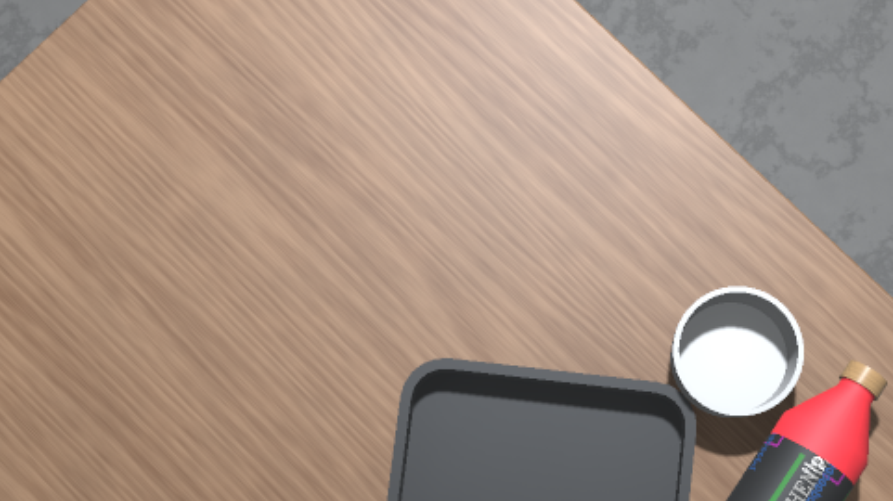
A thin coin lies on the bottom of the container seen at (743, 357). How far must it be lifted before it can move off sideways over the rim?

approx. 1.3in

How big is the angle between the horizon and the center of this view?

approx. 77°

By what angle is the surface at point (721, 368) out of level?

approx. 0°

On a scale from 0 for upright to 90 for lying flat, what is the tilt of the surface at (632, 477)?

approx. 90°

